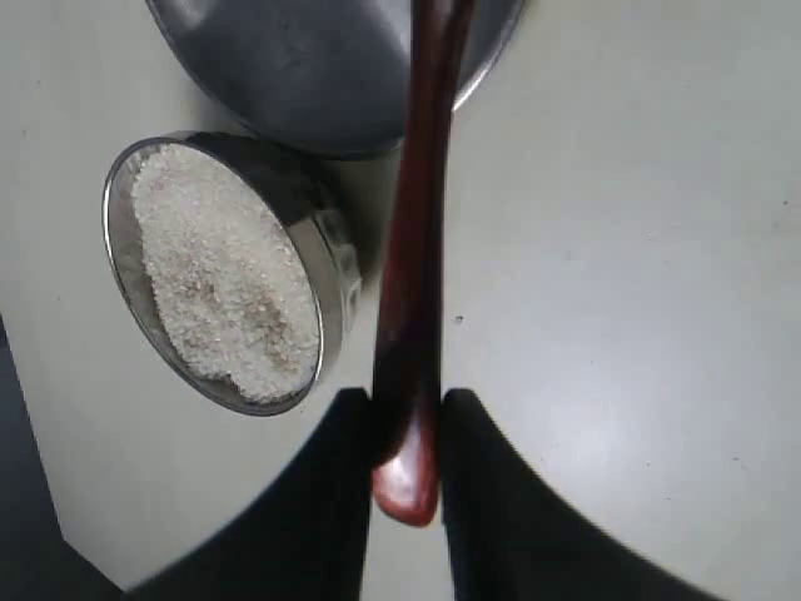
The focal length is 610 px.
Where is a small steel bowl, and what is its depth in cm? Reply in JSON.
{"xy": [288, 182], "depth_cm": 25.5}
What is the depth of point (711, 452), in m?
0.251
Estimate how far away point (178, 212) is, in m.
0.291
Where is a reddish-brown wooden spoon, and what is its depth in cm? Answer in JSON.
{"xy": [407, 393], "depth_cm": 11.1}
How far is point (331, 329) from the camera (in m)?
0.253
